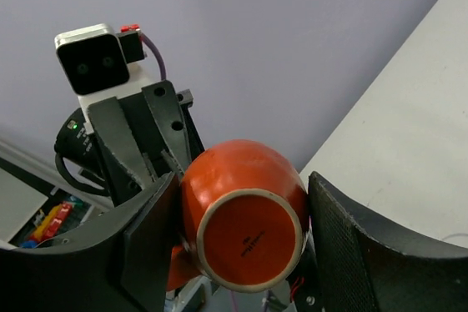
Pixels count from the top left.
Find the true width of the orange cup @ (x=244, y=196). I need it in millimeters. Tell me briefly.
The estimated width of the orange cup @ (x=244, y=196) is 50 millimeters.
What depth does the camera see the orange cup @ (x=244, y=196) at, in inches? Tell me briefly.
Looking through the camera, the orange cup @ (x=244, y=196) is about 4.7 inches away.
